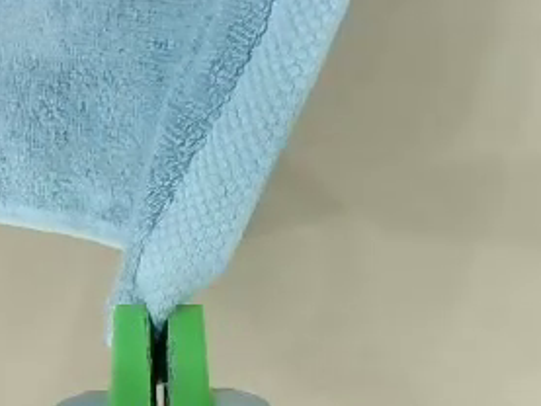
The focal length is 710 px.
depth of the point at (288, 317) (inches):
10
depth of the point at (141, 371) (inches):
5
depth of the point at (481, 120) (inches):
9
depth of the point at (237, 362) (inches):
10
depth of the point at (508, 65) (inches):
9
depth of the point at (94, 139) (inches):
9
